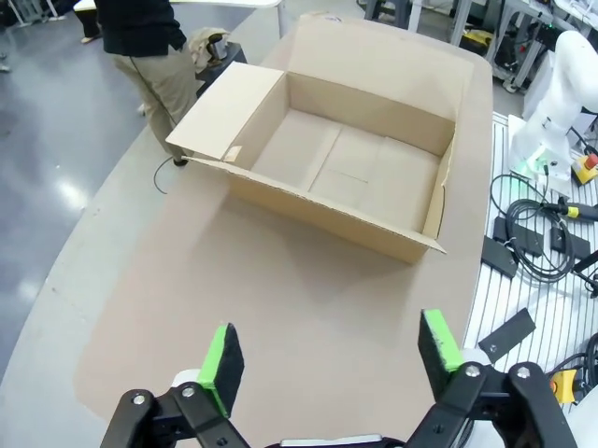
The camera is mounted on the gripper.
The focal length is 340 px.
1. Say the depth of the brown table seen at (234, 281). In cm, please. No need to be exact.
56 centimetres
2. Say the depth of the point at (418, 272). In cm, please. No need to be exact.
55 centimetres
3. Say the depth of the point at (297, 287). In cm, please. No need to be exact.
55 centimetres
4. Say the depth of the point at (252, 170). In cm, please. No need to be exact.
65 centimetres
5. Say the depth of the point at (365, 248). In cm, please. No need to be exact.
57 centimetres
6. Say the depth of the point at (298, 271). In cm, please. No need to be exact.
56 centimetres
